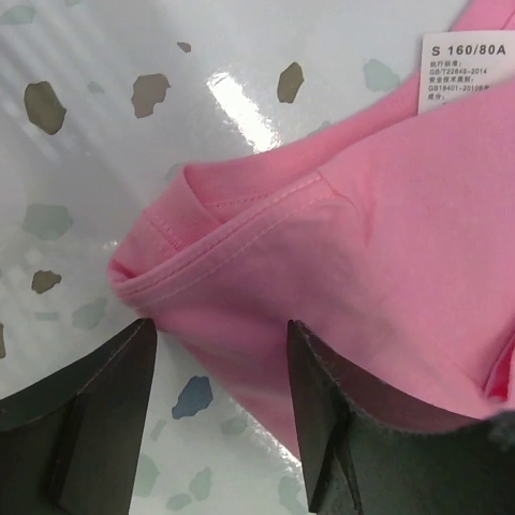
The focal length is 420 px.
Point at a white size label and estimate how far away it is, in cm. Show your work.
Pixel: (470, 67)
Endpoints: (468, 31), (470, 94)
Apparent size = sqrt((470 - 468)^2 + (94 - 31)^2) = 63 px
True size: about 2.1 cm
Depth = focal length * true size / apparent size = 420 * 2.1 / 63 = 14.0 cm
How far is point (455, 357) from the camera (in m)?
0.145
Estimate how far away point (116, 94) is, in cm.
15.2
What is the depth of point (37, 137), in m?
0.155
